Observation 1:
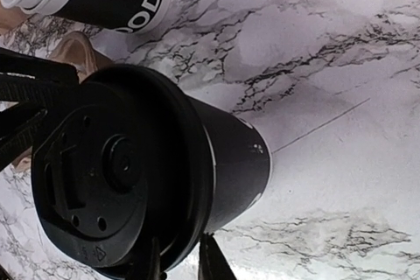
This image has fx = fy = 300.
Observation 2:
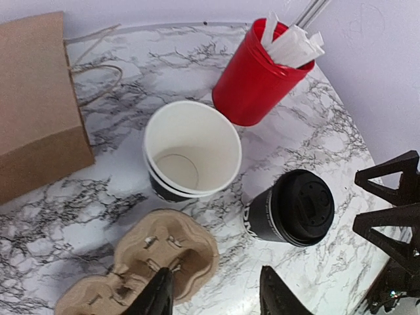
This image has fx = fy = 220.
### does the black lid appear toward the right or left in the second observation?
right

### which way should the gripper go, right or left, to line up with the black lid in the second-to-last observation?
left

